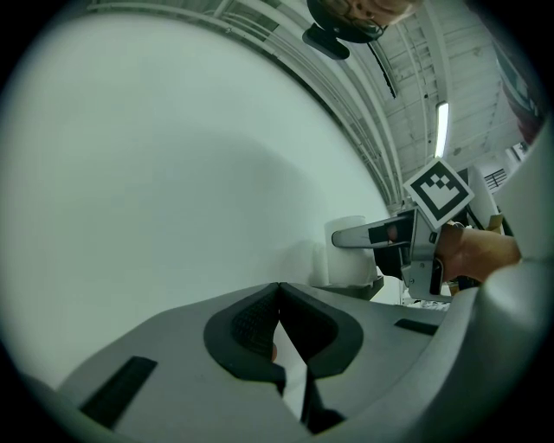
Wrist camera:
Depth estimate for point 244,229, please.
About 0.165 metres.
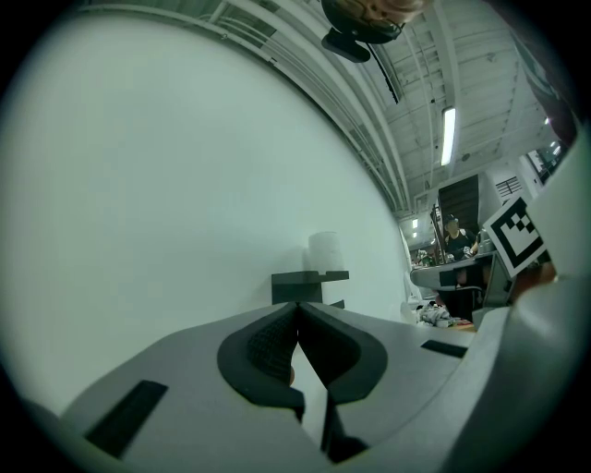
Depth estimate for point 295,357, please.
About 0.260 metres.
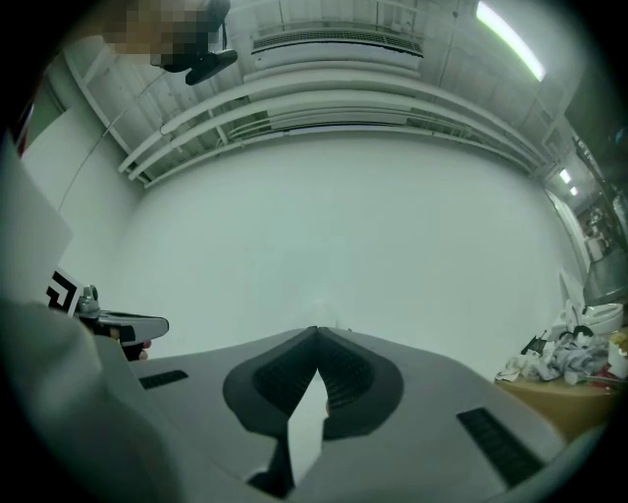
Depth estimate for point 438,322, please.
About 0.492 metres.
